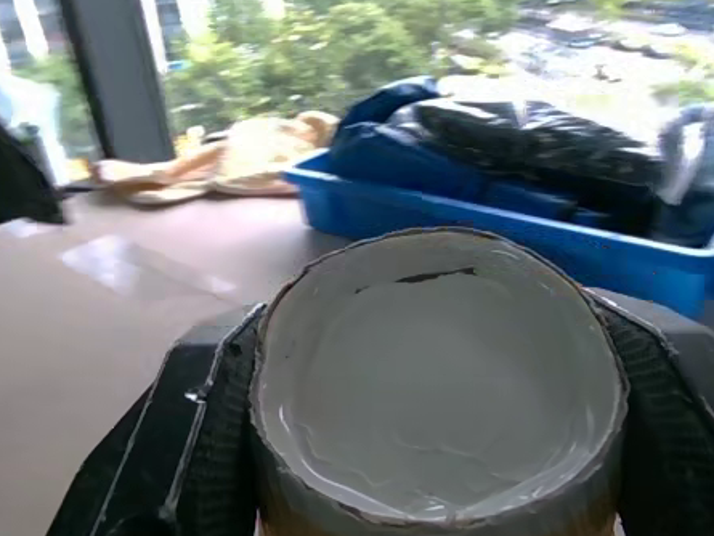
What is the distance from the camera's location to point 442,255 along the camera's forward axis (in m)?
0.09

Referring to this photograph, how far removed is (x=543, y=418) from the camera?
73mm

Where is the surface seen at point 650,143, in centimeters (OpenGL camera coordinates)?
(20.0, 8.5, -42.6)

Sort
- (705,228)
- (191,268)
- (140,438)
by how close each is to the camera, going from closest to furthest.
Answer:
(140,438), (705,228), (191,268)

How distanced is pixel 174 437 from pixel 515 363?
41mm

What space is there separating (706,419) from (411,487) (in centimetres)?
3.1

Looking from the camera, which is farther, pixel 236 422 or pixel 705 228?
pixel 705 228

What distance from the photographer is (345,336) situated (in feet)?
0.27

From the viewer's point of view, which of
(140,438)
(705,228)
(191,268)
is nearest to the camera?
(140,438)

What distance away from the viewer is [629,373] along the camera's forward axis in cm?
7.6

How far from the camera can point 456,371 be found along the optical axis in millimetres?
79

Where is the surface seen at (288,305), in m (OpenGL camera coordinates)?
(-0.009, -0.005, -0.085)

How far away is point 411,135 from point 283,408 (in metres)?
0.43

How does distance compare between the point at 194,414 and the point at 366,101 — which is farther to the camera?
the point at 366,101

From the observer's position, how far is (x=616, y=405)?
71 millimetres

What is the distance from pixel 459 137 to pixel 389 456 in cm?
42.3

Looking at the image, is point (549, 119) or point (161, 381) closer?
point (161, 381)

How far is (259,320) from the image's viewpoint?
3.33 inches

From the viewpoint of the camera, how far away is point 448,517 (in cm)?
6.5

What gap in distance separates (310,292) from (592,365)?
37 millimetres

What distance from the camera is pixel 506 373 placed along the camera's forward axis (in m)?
0.08

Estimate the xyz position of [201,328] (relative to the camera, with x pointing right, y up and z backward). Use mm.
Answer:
(-20, -8, -80)

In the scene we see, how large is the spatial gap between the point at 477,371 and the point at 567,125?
0.41 m
